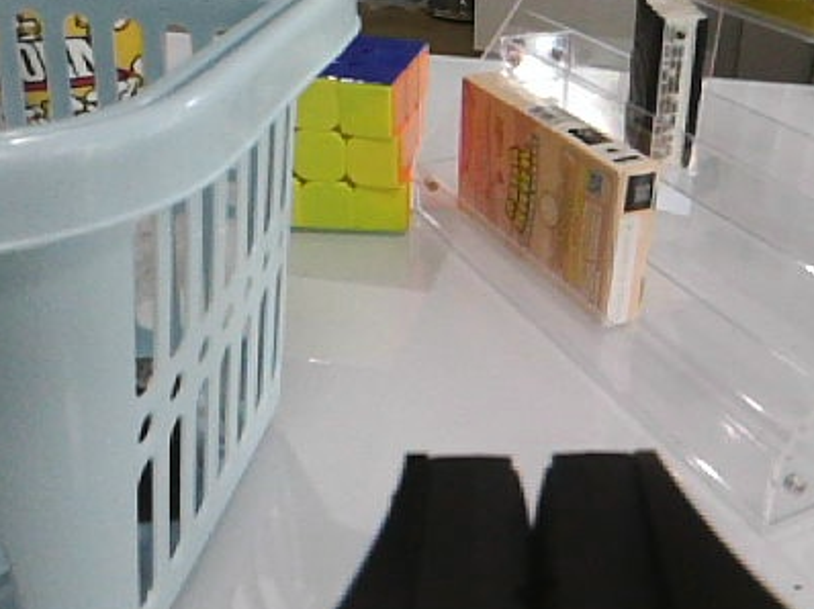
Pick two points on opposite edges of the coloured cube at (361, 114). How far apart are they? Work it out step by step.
Actual size ≈ 12.0 cm
Endpoints: (351, 230), (368, 35)
Apparent size = √((368 − 351)² + (230 − 35)²) = 196 px
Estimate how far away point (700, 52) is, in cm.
46.8
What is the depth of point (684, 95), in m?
0.476
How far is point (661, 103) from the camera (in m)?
0.475
